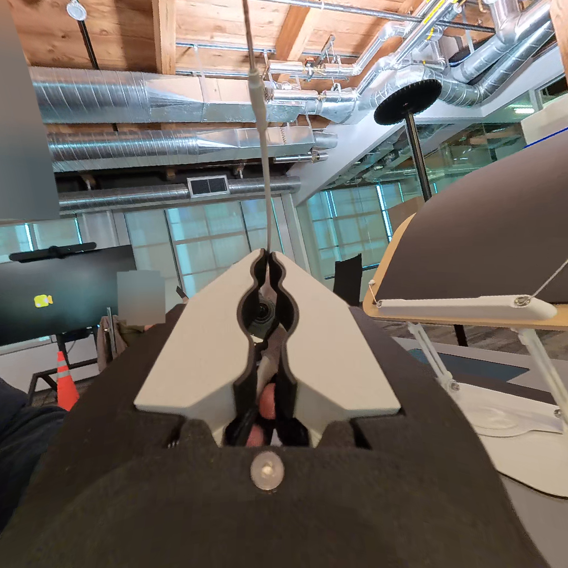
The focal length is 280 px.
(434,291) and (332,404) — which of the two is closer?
(332,404)

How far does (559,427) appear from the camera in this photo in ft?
1.155

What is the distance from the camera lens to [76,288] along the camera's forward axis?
130.89 inches

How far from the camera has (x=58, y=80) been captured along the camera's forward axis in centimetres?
215.4

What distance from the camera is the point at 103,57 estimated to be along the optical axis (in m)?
2.598

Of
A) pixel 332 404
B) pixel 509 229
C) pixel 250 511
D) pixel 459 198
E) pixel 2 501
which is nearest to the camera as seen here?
pixel 250 511

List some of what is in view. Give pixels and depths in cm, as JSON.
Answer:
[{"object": "utensil", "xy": [259, 111], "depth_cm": 12.8}]

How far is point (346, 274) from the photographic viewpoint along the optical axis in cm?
157.3

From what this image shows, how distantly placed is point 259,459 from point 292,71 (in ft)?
11.711

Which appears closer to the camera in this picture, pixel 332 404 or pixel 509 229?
pixel 332 404

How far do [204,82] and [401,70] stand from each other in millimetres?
1977

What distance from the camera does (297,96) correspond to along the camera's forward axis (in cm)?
293.5

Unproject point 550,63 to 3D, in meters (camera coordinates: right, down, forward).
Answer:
(2.713, -2.260, 3.016)

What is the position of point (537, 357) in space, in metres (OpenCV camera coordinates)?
(0.274, 0.079, 0.323)

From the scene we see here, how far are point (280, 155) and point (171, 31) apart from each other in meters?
2.064

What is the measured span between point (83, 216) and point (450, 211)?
5425 mm

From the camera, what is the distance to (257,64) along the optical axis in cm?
311.8

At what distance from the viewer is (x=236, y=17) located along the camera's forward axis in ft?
8.365
